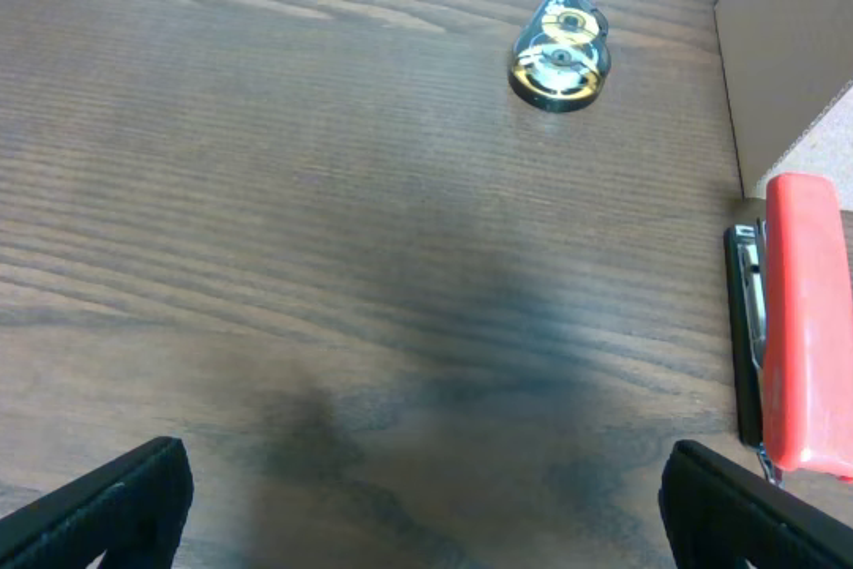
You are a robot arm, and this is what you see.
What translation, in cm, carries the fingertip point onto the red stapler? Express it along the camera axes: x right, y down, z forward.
[11.9, -3.8, 6.9]

